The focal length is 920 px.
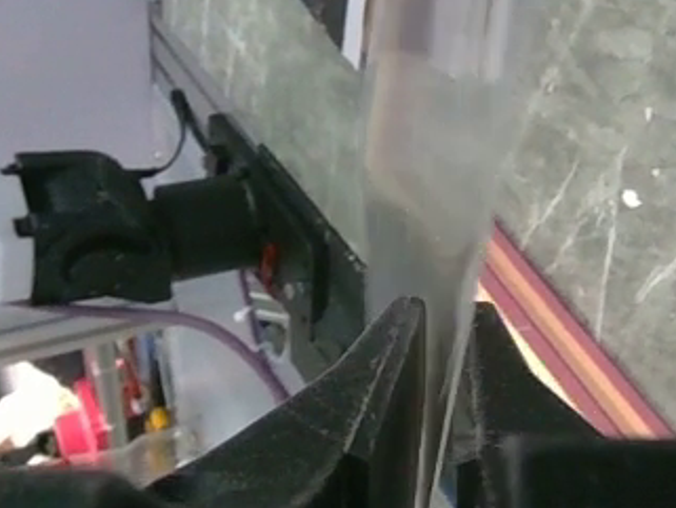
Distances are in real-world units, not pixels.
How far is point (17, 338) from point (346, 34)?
1.995 ft

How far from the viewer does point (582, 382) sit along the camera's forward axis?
31.1 cm

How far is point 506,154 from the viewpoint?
13.18 inches

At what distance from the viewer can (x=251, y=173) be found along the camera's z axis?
1.979 ft

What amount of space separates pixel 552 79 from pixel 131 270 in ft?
1.076

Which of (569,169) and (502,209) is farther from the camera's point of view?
(502,209)

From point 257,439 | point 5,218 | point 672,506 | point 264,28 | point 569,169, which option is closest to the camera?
point 672,506

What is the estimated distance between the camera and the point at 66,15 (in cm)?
79.1

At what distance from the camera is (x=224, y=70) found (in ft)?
2.167

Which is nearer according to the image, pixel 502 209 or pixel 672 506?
pixel 672 506

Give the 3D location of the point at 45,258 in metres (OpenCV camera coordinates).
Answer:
(-0.158, 0.001, 0.535)

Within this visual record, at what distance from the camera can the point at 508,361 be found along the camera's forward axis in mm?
110

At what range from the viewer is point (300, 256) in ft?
1.810

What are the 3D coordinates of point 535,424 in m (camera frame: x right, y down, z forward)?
(0.020, 0.017, 0.090)

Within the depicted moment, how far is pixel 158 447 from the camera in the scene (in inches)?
42.84

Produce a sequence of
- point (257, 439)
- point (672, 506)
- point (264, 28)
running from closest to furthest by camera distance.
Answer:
point (672, 506)
point (257, 439)
point (264, 28)

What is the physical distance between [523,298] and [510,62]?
0.285 feet

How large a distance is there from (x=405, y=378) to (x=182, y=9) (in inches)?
25.98

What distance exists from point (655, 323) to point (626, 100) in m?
0.070

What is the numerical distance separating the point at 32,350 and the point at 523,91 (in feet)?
2.397

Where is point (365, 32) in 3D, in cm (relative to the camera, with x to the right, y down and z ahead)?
(1.4, -10.2, 41.9)

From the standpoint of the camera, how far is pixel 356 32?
42.5 cm
